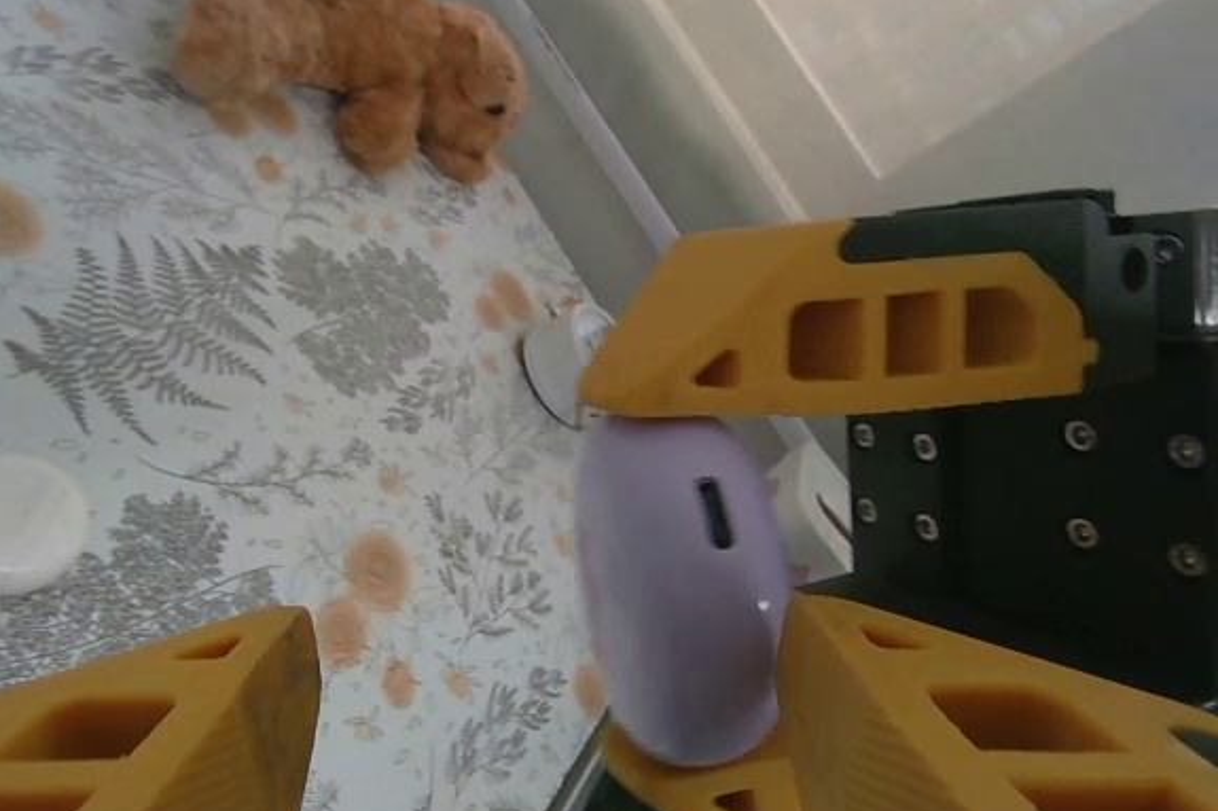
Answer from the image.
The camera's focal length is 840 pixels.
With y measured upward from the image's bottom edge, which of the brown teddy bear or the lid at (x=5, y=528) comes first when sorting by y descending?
The brown teddy bear.
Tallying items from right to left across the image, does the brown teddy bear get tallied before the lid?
Yes.
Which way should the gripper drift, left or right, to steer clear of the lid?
Right.
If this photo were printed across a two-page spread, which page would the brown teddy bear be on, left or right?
Left.
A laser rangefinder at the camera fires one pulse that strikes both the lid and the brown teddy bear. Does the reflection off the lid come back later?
No.
